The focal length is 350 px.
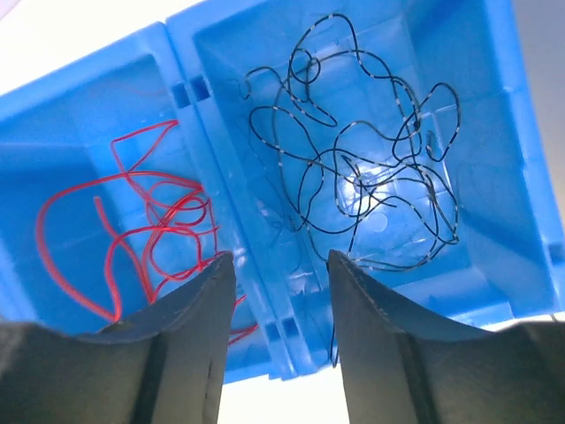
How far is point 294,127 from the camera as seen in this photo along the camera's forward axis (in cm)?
27.1

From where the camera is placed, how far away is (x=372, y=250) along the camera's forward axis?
0.283m

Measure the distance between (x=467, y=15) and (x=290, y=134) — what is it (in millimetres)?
139

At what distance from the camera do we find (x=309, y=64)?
258mm

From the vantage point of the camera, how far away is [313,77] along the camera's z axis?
26.1cm

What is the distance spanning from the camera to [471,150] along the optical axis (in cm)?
21.1

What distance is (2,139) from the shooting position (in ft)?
0.694

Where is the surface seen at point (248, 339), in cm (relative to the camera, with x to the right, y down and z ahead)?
(-3.0, 11.1, 29.8)

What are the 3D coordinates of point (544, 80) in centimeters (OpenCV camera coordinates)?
(18.0, -9.0, 23.6)

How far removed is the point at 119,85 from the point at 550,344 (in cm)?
21.7

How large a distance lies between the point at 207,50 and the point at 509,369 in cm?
18.9

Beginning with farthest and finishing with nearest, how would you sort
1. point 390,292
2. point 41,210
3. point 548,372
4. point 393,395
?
point 41,210
point 390,292
point 393,395
point 548,372

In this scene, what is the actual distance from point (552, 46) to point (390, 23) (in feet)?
0.356

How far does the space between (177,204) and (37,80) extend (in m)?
0.136

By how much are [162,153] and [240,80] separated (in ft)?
0.306

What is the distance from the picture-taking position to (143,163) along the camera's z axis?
11.40 inches

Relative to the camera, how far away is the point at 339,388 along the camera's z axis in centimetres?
31.4

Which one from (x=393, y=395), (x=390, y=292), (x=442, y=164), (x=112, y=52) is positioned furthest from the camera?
(x=442, y=164)

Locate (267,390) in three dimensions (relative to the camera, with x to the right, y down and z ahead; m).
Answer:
(-0.014, 0.170, 0.324)

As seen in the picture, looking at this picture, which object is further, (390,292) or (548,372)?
(390,292)

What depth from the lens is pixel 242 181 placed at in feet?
0.583

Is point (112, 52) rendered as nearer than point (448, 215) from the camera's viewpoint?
Yes
